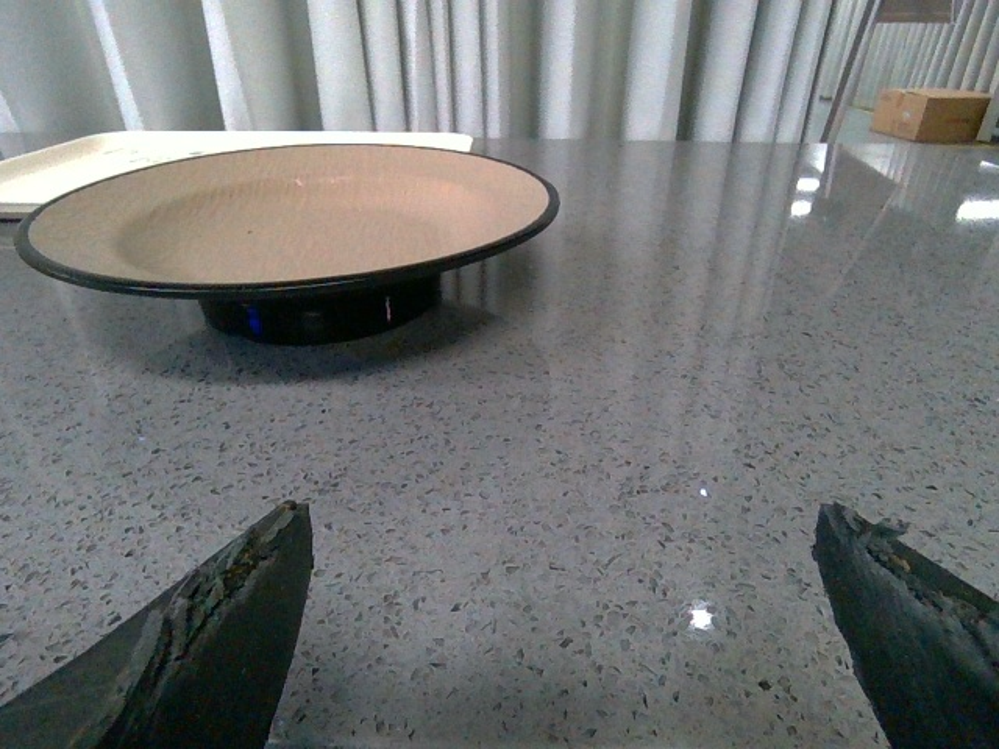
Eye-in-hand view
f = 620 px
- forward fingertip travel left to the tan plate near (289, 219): 25.1cm
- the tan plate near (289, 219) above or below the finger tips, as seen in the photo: above
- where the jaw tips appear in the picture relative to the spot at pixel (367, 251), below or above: below
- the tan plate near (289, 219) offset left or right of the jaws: 12.0cm left
